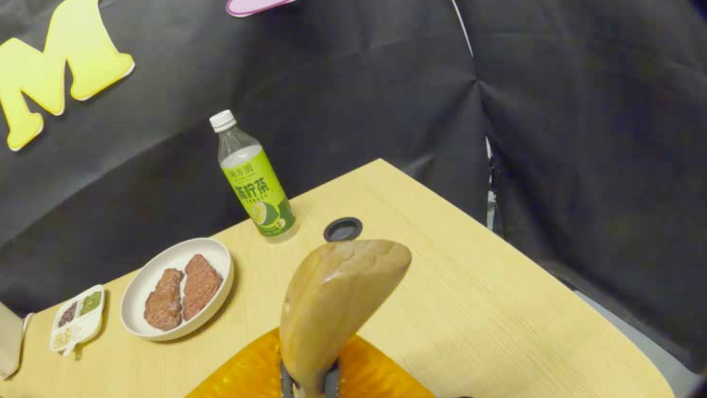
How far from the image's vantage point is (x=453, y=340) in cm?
22.8

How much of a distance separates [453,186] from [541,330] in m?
0.675

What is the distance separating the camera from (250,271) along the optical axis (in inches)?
14.93

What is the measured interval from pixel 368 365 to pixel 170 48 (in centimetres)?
62.9

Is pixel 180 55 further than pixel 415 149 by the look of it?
No

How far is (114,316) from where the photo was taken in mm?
342

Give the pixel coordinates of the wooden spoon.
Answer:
[343, 292]

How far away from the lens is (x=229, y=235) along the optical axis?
0.474m

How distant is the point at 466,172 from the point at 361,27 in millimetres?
526

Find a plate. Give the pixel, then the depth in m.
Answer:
[141,304], 0.345 m

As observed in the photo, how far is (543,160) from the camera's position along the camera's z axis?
0.660 metres

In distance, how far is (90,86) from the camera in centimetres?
38.8

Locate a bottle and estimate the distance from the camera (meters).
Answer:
(255, 175), 0.369 meters

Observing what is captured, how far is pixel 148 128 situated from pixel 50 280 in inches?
20.14

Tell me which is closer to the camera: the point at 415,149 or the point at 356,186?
the point at 356,186

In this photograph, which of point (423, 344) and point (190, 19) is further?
point (190, 19)

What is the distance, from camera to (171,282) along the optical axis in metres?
0.374

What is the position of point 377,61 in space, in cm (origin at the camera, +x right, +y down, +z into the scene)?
(6.6, -34.7, 62.3)

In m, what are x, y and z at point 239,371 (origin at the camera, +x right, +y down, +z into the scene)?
(-0.040, 0.073, 0.090)

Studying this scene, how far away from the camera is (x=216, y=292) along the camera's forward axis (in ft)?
1.085

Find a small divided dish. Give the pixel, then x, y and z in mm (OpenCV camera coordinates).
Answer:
(77, 318), at (-469, 240, 324)
